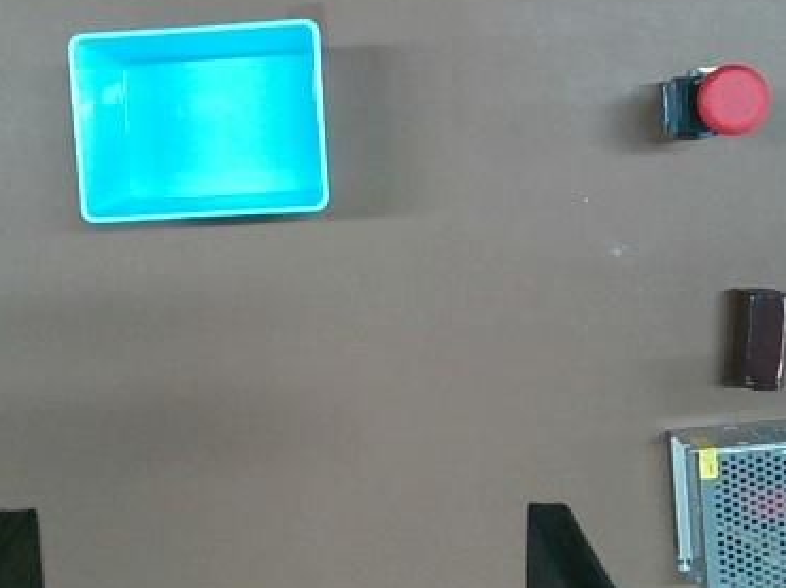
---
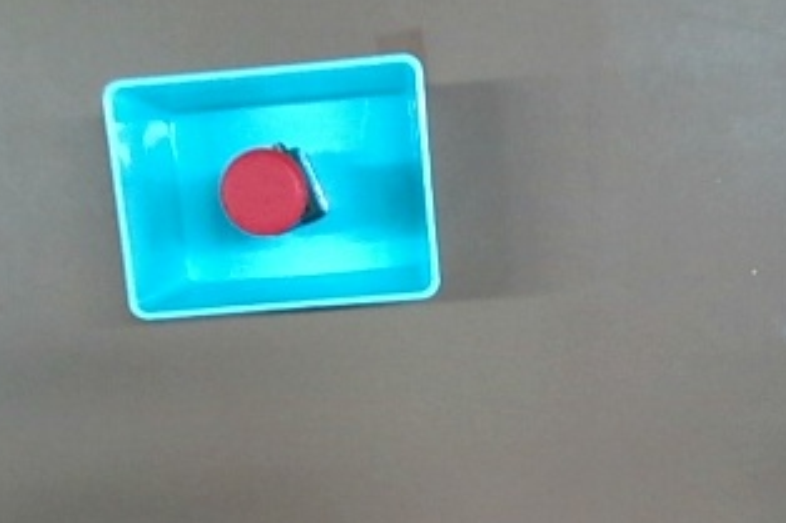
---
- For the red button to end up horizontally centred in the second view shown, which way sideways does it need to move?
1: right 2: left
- 1
